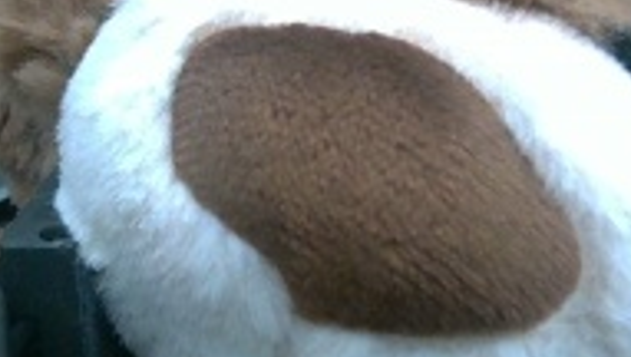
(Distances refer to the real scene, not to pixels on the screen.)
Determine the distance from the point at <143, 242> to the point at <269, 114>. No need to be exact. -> 2 cm
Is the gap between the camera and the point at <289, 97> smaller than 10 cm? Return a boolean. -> True
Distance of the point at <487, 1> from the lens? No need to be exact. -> 7 cm
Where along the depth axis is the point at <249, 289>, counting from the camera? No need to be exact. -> 7 cm
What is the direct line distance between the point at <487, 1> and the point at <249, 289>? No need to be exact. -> 4 cm
